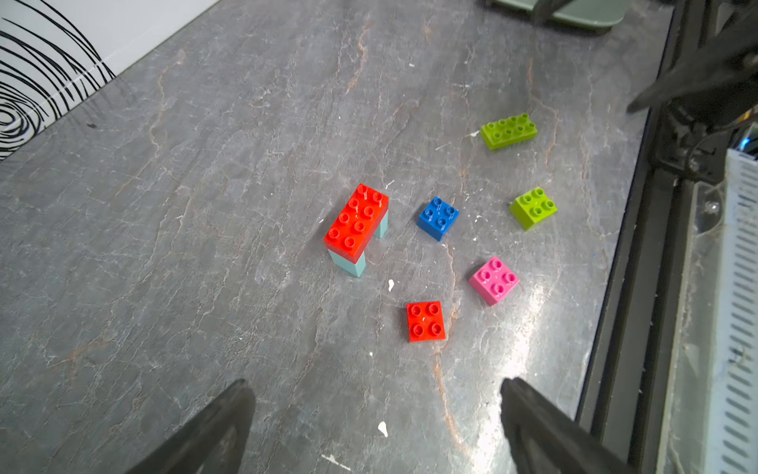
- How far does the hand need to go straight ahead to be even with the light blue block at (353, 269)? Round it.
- approx. 16 cm
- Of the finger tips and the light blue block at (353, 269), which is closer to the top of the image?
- the light blue block at (353, 269)
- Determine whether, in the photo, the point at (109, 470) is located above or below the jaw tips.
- below
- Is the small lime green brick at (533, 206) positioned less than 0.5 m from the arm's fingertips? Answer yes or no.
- yes
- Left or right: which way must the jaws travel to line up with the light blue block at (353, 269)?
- left
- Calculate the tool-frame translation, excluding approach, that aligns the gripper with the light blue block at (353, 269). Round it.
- left 2 cm / down 5 cm
